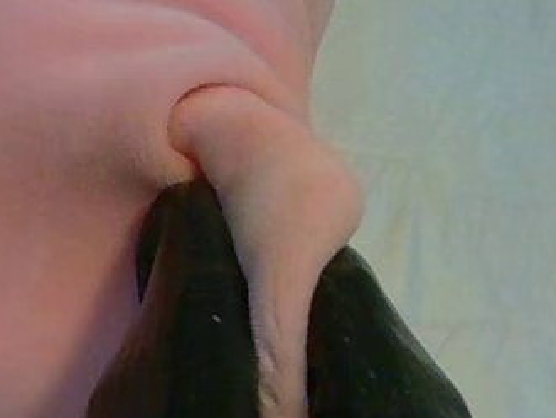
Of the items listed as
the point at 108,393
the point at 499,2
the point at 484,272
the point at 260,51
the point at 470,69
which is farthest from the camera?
the point at 499,2

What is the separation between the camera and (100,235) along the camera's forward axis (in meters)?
0.094

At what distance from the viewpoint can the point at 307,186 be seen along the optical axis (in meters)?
0.078

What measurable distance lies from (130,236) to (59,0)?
40 millimetres

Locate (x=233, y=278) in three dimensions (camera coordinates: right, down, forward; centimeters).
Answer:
(-0.5, 0.7, 6.9)

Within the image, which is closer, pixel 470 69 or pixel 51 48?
pixel 51 48

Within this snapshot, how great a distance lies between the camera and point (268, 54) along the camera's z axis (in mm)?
113

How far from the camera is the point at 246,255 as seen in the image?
0.235 feet

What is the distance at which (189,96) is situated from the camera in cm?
9.3

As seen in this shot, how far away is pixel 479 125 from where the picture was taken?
22.62 inches

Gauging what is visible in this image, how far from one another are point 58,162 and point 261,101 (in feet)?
0.098

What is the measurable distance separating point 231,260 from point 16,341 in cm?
4.0

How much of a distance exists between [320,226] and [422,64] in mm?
533

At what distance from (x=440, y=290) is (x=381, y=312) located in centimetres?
38.2

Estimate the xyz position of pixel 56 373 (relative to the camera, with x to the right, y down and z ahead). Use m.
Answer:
(-0.030, 0.022, 0.091)

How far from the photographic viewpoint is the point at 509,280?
18.90 inches

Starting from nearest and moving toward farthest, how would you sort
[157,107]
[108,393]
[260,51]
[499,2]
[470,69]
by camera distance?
[108,393], [157,107], [260,51], [470,69], [499,2]

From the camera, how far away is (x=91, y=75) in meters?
0.096

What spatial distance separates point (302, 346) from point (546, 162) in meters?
0.574

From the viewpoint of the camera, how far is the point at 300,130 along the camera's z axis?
0.289 feet

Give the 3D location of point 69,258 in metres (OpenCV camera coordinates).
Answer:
(-0.030, 0.007, 0.095)

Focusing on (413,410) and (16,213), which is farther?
(16,213)
